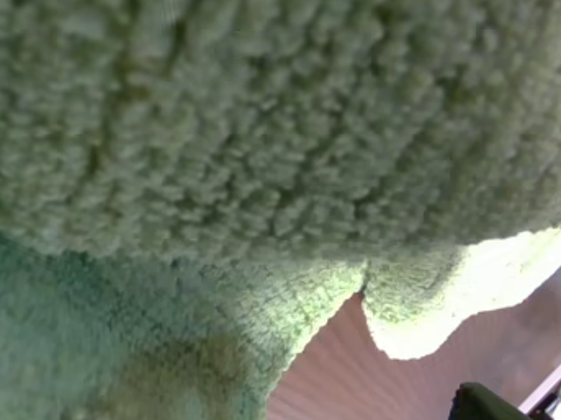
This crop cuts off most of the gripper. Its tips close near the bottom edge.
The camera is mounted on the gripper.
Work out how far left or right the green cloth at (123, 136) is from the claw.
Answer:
left by 0.013 meters
